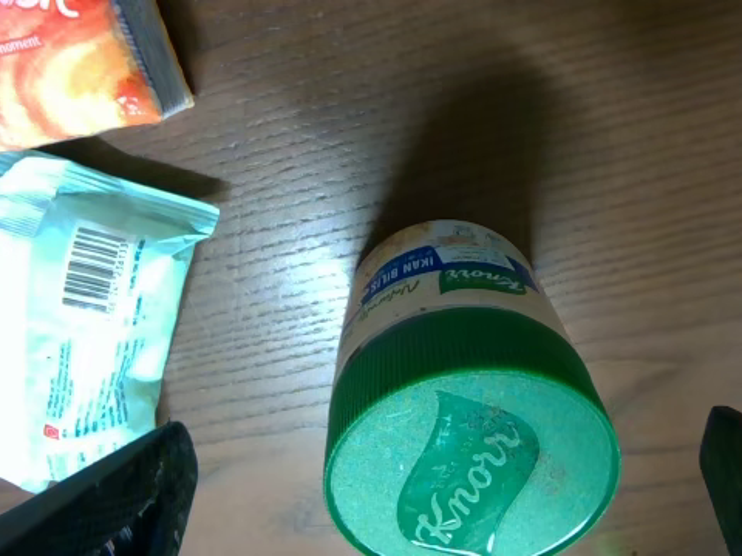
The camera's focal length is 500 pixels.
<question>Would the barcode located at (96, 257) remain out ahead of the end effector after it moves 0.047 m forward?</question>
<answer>yes</answer>
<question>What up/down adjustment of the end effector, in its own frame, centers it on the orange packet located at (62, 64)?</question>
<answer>0.068 m up</answer>
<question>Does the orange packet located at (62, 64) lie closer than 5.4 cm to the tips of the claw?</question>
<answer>no</answer>
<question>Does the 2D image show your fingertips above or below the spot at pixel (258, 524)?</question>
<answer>above</answer>
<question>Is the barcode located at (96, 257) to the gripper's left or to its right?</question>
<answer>left</answer>
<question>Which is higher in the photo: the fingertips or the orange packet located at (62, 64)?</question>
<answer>the orange packet located at (62, 64)</answer>
